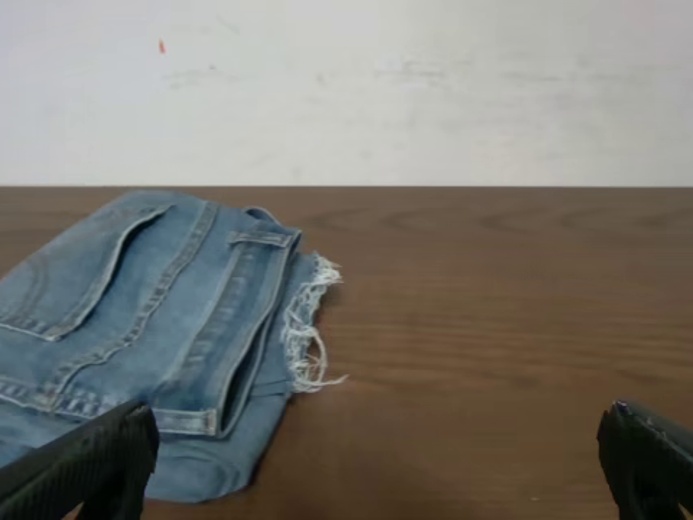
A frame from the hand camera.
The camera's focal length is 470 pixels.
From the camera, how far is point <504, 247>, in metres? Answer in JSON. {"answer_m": 0.476}
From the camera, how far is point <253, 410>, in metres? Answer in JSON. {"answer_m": 0.283}
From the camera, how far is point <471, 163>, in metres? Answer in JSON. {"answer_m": 0.589}
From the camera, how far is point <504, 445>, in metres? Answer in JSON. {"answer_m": 0.279}
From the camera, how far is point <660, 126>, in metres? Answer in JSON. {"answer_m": 0.558}
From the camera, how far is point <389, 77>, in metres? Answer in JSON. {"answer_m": 0.538}
